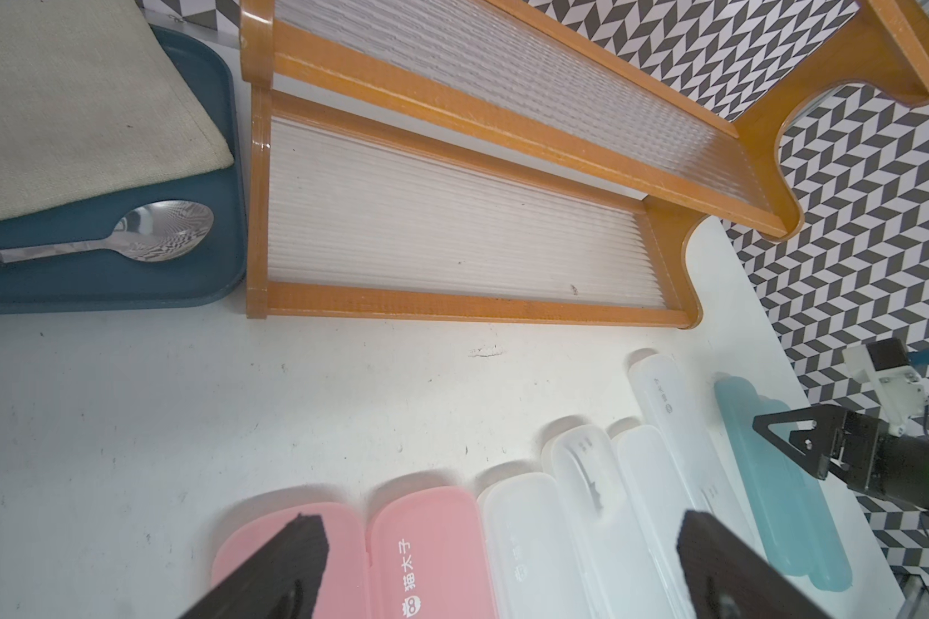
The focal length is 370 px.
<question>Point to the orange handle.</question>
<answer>I can't spot any orange handle.</answer>
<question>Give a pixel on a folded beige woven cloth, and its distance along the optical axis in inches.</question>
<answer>(50,104), 9.1 inches</answer>
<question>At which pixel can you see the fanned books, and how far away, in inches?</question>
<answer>No fanned books in view, so I can't say.</answer>
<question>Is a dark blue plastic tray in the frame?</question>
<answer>Yes.</answer>
